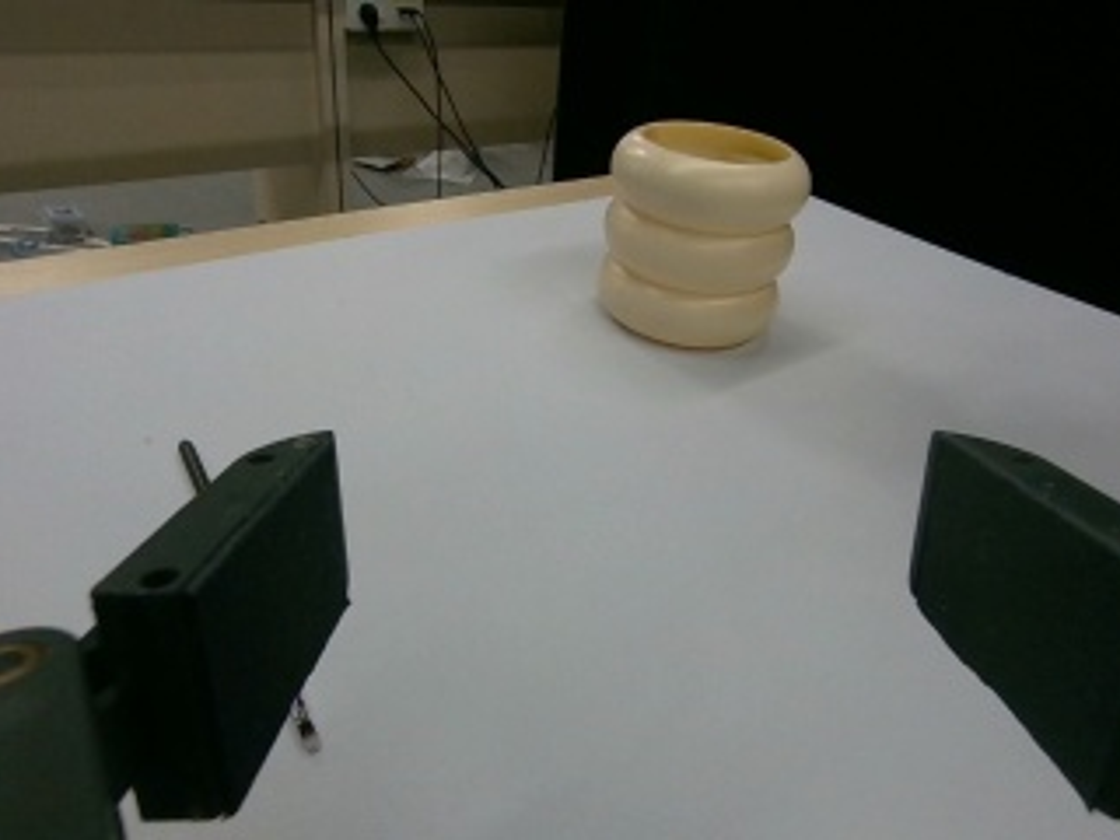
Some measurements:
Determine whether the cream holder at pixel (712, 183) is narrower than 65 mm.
no
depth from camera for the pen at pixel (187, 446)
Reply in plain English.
It's roughly 316 mm from the lens.
